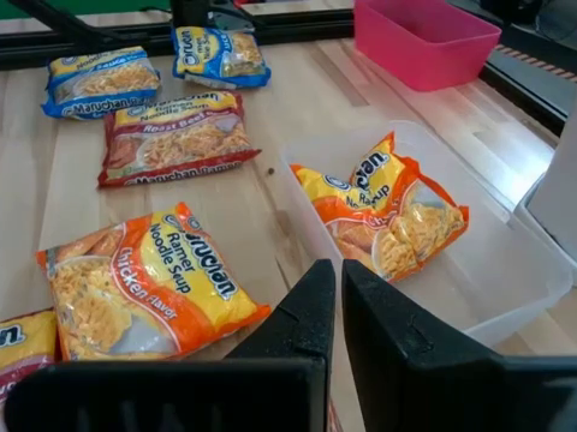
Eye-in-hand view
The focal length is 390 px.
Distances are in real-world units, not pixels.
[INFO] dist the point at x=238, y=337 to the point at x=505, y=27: 349.3cm
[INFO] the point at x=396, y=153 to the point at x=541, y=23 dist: 355.4cm
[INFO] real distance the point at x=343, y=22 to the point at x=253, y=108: 27.2cm
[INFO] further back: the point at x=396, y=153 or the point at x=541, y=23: the point at x=541, y=23
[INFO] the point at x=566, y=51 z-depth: 263.6cm
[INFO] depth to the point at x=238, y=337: 26.1cm
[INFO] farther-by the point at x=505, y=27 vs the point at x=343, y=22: 229.1cm
